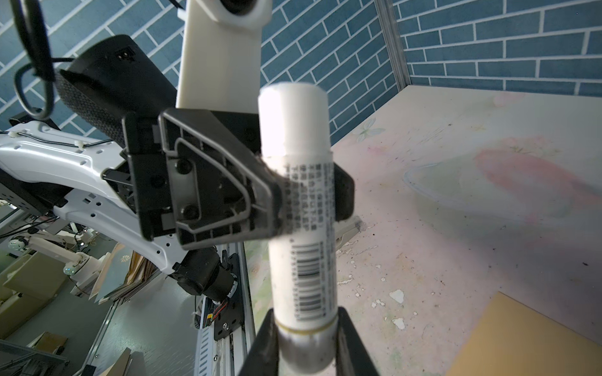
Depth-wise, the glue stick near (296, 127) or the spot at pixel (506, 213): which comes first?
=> The glue stick near (296, 127)
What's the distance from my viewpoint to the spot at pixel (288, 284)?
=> 7.1 cm
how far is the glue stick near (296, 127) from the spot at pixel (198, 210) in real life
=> 7.2 cm
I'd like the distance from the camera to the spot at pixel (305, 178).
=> 6.7 cm
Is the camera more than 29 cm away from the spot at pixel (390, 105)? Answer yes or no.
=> Yes
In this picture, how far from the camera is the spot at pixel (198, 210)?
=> 10.9 cm
